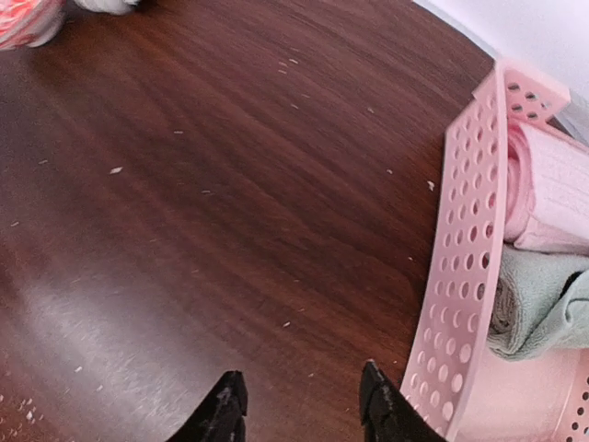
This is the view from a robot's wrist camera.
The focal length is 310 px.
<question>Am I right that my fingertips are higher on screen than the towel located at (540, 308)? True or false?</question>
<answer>false</answer>
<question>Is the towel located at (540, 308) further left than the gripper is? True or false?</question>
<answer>false</answer>
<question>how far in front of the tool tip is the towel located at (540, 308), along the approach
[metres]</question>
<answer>0.044 m</answer>
